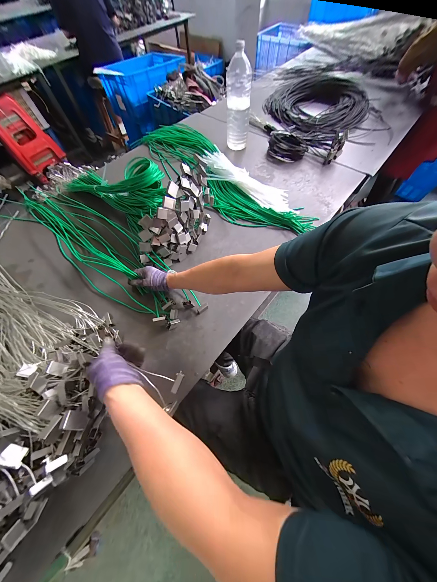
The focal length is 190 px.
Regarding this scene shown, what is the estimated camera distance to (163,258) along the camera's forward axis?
61.5 centimetres

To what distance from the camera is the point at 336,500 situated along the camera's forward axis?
0.20 meters

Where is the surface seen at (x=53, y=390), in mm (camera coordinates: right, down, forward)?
(-303, 182, 354)

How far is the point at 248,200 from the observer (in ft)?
2.44

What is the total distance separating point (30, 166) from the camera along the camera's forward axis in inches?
71.31

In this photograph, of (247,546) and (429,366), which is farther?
(247,546)

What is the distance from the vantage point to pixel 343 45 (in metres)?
1.25

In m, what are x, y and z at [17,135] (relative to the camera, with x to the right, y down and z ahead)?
(-1.807, -1.399, 1.735)

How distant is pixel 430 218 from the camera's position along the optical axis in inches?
7.53

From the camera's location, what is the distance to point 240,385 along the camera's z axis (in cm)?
115.5

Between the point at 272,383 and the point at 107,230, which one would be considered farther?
the point at 107,230

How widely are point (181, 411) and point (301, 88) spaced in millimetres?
1623

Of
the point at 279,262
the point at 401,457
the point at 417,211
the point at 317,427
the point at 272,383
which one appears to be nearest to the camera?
the point at 401,457

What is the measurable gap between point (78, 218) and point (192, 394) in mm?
764

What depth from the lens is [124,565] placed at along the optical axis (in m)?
0.89

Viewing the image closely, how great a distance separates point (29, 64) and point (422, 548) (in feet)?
10.05

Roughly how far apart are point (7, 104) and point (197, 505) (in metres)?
2.79

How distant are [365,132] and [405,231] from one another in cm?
110.4

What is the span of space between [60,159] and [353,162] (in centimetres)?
254.9

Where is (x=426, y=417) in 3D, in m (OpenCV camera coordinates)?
(0.152, 0.092, 0.141)

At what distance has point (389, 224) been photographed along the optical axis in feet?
0.70

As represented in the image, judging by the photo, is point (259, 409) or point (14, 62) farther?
point (14, 62)

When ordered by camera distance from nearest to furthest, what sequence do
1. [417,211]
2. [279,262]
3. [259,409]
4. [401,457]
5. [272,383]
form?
1. [401,457]
2. [417,211]
3. [279,262]
4. [272,383]
5. [259,409]
